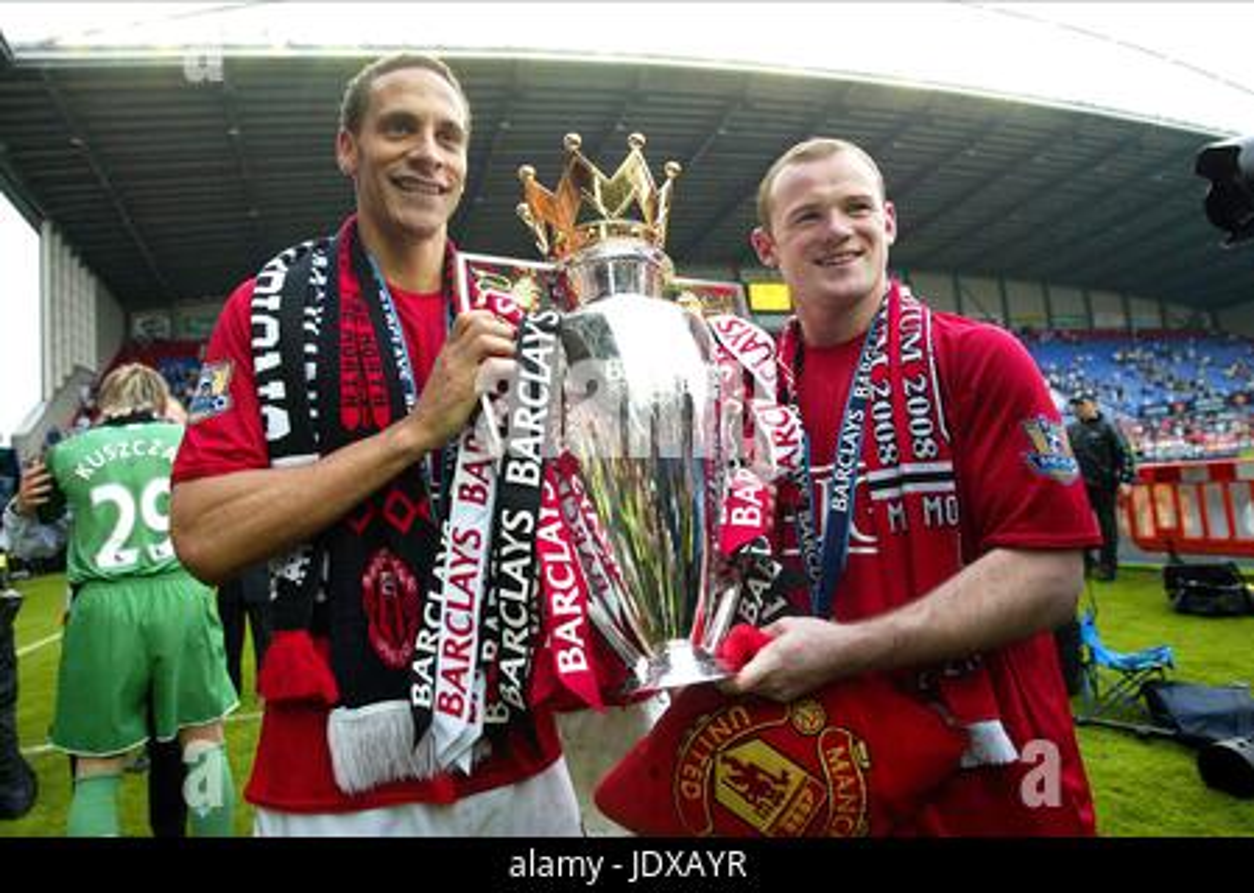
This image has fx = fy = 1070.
The real width of the golden crown on trophy at (x=599, y=202) is roughly 0.7 feet.
Ranking the green shorts and the golden crown on trophy at (x=599, y=202) by depth, the farther comes out as the green shorts.
The direct distance between the silver trophy at (x=638, y=419) and the green shorts at (x=141, y=665) works out to 8.4 feet.
